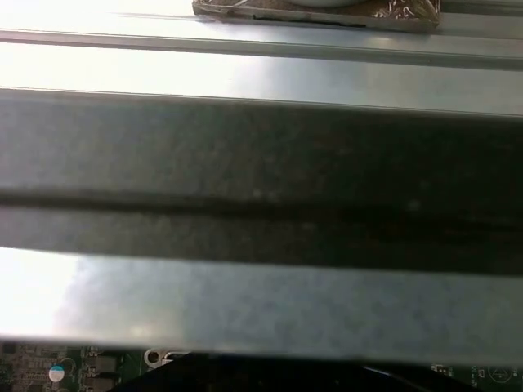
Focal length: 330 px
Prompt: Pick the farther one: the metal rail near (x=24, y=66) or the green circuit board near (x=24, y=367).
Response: the metal rail

